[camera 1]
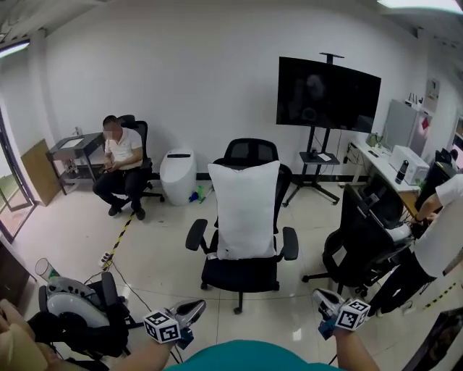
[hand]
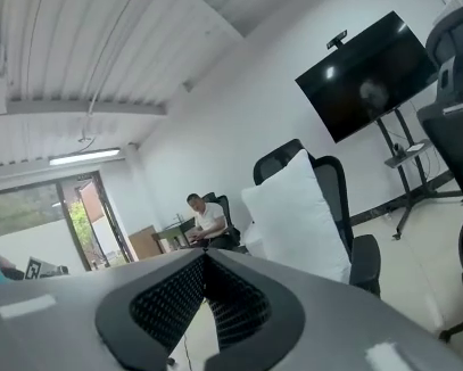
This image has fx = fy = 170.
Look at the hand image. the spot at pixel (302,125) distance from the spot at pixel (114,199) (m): 3.7
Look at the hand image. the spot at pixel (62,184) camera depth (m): 2.6
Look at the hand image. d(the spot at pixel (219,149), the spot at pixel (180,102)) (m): 1.2
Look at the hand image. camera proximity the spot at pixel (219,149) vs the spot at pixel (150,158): spot at pixel (219,149)
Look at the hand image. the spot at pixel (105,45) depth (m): 1.1
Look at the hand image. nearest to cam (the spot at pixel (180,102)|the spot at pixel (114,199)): spot at pixel (180,102)
